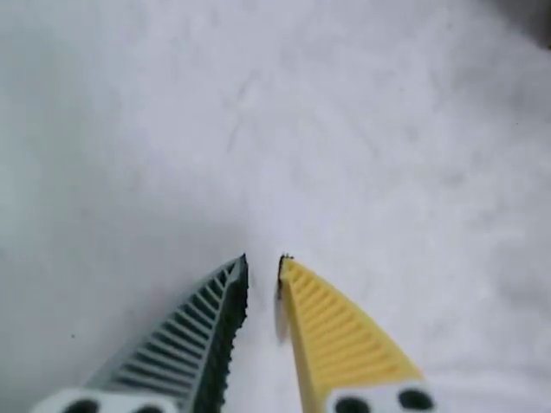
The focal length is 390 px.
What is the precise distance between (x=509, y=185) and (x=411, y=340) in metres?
0.07

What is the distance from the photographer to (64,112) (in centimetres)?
15.3

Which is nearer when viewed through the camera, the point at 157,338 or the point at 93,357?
the point at 157,338

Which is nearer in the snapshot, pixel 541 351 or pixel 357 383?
pixel 357 383

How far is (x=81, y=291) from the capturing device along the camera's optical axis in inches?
5.72

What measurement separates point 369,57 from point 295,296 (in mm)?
95

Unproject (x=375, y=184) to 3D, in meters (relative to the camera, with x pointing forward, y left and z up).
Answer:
(0.144, -0.037, 0.008)

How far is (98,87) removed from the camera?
0.15 meters

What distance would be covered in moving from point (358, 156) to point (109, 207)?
0.10 meters

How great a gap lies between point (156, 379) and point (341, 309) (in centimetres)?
4.9

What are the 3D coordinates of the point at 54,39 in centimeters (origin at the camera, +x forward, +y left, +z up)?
(15.6, 8.8, 6.6)

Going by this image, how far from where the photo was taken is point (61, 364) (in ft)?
0.47

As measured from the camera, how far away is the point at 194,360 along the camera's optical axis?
0.09m

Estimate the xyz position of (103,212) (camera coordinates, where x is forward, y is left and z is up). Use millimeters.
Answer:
(148, 65, -2)

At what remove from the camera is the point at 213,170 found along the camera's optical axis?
148 mm

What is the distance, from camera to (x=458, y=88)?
14.7 cm

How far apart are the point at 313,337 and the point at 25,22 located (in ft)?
0.54

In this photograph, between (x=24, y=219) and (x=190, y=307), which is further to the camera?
(x=24, y=219)

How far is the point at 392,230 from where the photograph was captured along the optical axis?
14.2cm

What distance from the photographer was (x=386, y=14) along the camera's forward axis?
0.494ft

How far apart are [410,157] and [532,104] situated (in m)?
0.05
